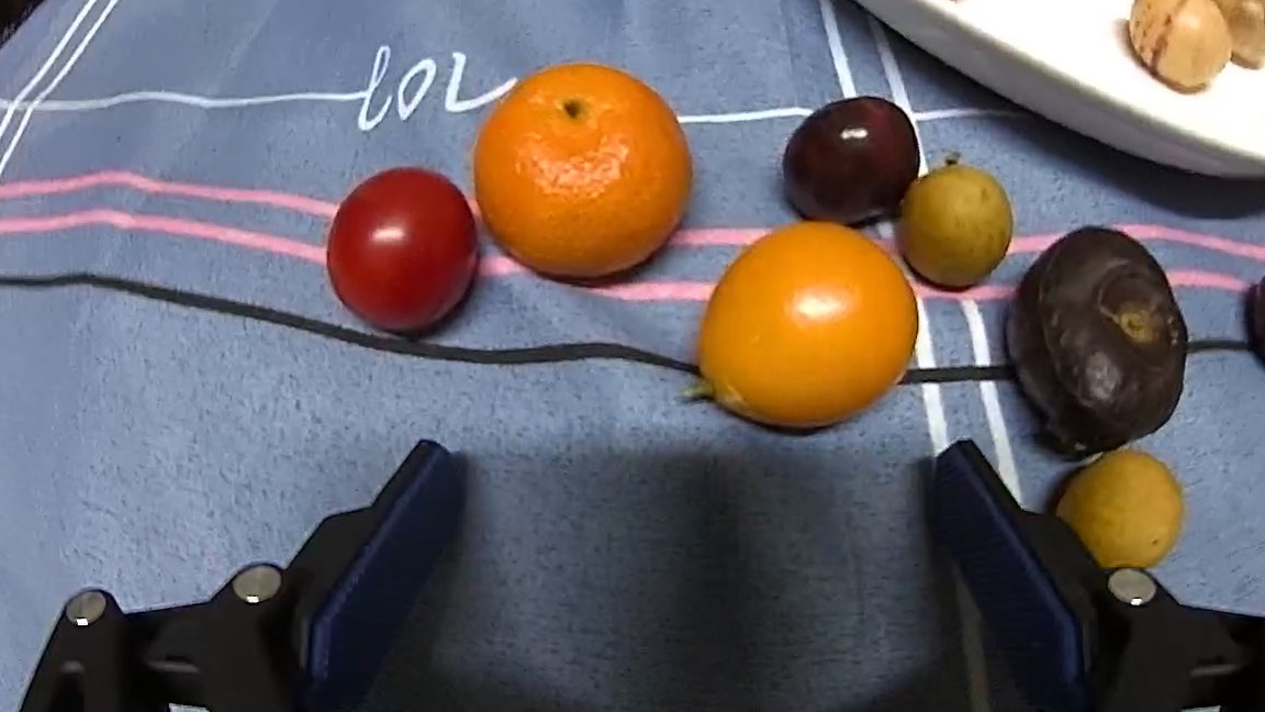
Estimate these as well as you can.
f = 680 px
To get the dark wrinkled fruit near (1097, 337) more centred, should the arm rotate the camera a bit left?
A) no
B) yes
A
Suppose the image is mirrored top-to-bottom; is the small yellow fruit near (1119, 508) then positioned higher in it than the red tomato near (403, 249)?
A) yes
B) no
A
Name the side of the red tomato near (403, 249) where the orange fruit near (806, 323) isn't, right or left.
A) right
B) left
B
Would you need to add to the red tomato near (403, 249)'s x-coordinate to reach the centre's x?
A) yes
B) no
A
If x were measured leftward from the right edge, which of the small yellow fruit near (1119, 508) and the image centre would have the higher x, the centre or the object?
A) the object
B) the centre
B
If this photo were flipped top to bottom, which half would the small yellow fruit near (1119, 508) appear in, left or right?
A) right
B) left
A
